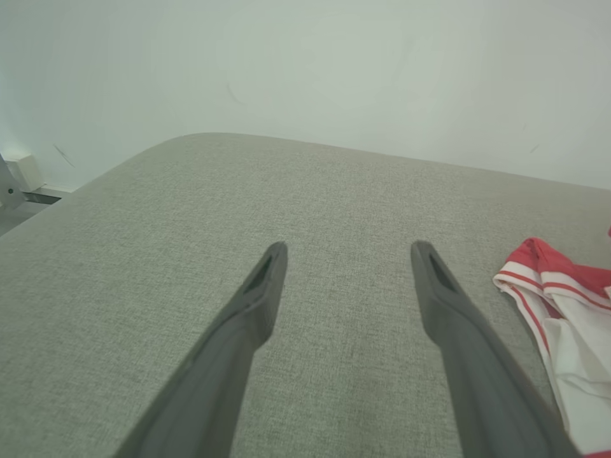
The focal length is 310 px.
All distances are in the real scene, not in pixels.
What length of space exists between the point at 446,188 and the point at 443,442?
271mm

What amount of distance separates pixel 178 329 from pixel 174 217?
0.13m

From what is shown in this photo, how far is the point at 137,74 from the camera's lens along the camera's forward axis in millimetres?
659

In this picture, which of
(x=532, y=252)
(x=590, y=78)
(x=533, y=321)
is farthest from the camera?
(x=590, y=78)

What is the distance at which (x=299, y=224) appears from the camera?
27.9cm

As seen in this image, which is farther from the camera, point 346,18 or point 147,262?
point 346,18

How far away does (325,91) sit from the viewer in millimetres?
587

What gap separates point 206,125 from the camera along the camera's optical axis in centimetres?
68.1

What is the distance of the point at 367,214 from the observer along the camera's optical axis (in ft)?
0.95

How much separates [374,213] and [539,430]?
251mm

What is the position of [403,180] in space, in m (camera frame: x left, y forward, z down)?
(-0.117, 0.357, -0.057)

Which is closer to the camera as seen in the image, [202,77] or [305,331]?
[305,331]

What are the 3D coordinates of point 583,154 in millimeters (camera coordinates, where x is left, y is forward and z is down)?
(-525, 517, -145)

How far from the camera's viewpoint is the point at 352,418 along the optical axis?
155mm

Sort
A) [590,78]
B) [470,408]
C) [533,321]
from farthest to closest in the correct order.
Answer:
[590,78] → [533,321] → [470,408]

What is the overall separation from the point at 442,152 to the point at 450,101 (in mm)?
95

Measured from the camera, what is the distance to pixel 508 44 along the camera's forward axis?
1.542 feet

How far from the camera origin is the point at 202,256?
0.25 meters

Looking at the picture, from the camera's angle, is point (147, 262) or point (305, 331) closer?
point (305, 331)

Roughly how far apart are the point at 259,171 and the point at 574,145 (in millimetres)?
578

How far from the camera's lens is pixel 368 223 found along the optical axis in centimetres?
27.7

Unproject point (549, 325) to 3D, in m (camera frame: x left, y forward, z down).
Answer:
(-0.157, 0.175, 0.062)

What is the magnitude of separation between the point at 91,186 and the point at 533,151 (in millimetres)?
697
